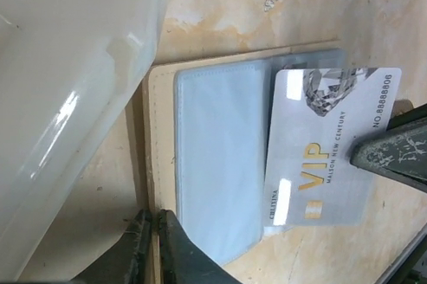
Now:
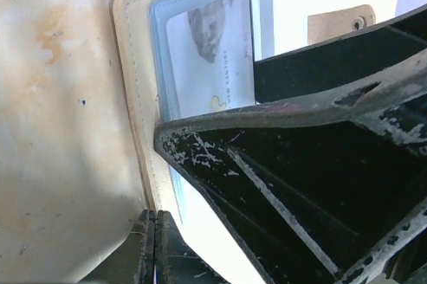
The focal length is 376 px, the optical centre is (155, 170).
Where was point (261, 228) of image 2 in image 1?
moved
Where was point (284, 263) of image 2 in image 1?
moved
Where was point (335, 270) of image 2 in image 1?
moved
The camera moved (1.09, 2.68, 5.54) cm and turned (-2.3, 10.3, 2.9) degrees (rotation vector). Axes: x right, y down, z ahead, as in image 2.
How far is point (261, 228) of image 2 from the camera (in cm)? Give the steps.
Match in image 1: it moved, so can't triangulate
Depth: about 12.0 cm
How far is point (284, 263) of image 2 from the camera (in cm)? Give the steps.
Match in image 1: it moved, so can't triangulate
Depth: about 11.5 cm
